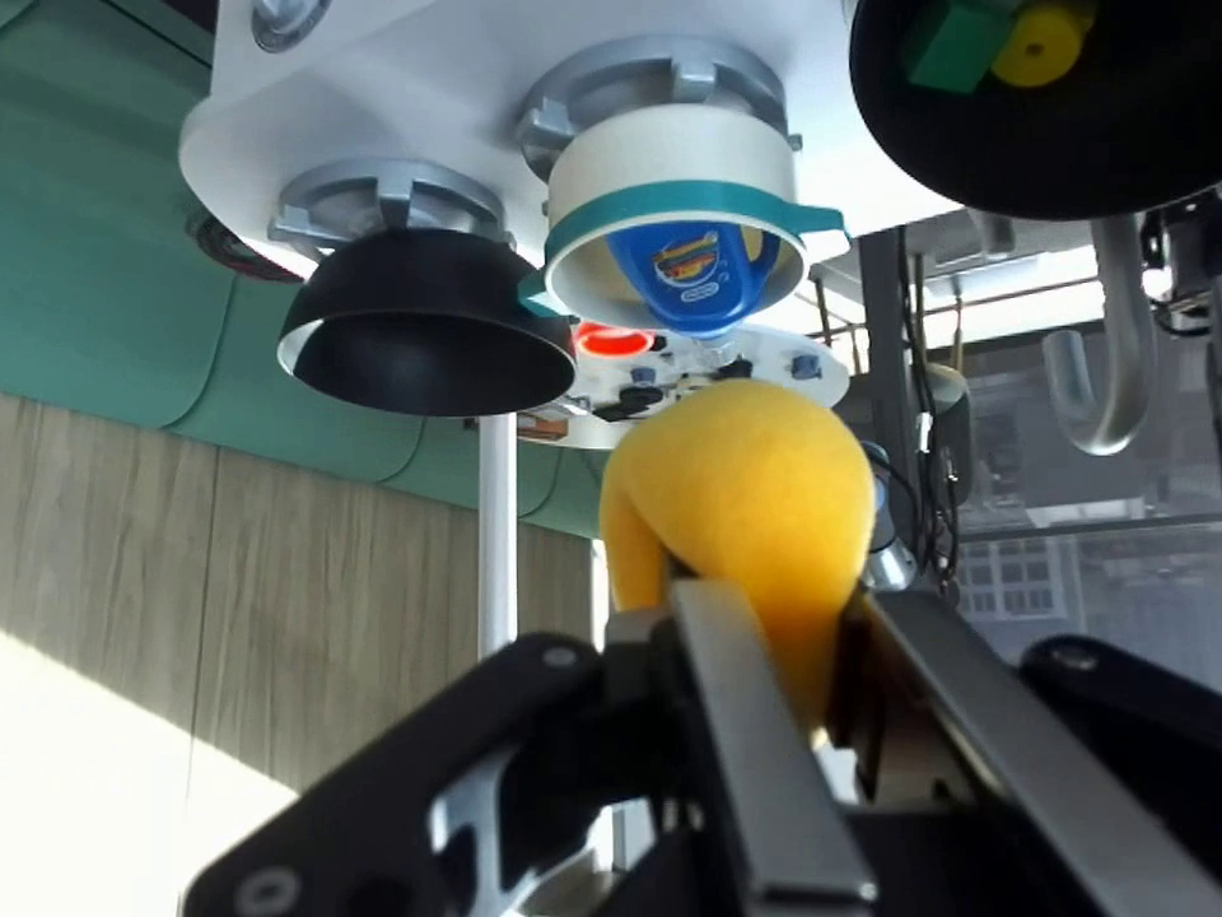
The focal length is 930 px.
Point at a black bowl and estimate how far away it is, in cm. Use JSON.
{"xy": [411, 339], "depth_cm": 58.6}
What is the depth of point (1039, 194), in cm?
41.1
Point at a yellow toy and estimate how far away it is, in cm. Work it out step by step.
Pixel: (740, 475)
Edge pixels: (600, 507), (860, 575)
Size in pixels = √((860 − 600)² + (575 − 507)²) = 269 px
Actual size ≈ 4.1 cm
Distance = focal length × actual size / size in pixels = 930 × 4.1 / 269 = 14.2 cm
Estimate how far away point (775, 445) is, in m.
0.139
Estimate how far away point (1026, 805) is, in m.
0.087
